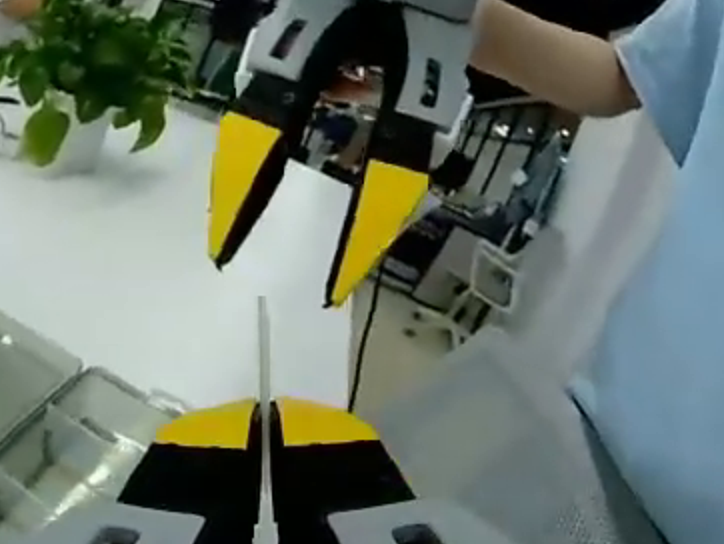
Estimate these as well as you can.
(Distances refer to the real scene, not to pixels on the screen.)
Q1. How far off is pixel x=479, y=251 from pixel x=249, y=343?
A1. 2550 millimetres

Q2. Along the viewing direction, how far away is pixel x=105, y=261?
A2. 397 millimetres

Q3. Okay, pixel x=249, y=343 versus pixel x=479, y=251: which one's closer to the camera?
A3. pixel x=249, y=343

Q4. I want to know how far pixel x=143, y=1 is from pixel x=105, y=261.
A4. 5351 millimetres

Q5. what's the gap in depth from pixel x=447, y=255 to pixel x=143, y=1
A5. 867 millimetres

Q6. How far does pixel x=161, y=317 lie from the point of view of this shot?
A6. 374 millimetres

